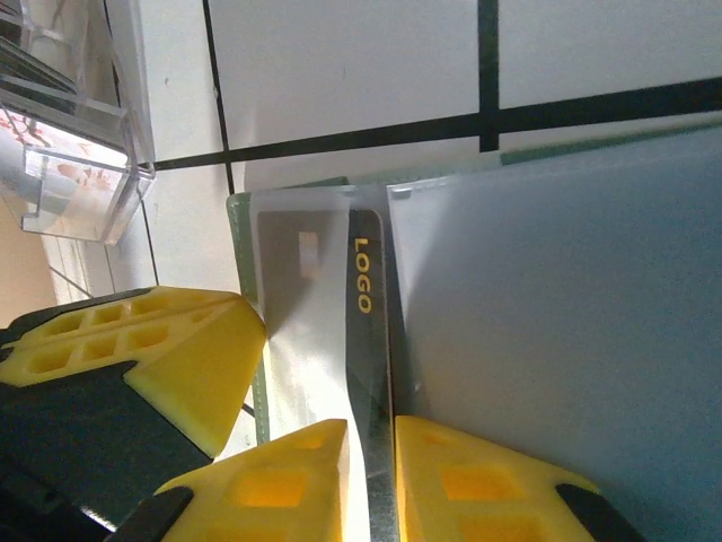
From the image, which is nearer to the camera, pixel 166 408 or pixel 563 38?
pixel 563 38

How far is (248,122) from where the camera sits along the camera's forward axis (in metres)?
0.135

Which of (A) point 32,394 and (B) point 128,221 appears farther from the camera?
(B) point 128,221

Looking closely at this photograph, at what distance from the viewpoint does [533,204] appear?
0.064 meters

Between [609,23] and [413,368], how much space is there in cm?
6.5

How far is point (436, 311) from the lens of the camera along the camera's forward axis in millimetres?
81

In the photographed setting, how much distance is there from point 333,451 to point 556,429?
0.036 meters

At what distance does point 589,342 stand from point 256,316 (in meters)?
0.095

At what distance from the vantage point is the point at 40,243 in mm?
585

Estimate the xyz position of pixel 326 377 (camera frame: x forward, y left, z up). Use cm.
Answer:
(11.1, 0.8, -2.5)

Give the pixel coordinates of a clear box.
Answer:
(68, 124)

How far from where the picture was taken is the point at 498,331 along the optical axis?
0.073 m

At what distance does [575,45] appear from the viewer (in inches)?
2.54

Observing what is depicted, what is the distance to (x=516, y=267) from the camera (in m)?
0.068

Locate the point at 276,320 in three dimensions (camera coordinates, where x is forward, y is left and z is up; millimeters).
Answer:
(127, 24, -13)

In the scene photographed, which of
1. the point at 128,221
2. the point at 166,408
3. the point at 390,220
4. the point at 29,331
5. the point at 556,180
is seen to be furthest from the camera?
the point at 128,221

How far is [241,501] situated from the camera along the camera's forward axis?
6.7cm

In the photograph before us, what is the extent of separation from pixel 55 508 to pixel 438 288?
107 mm
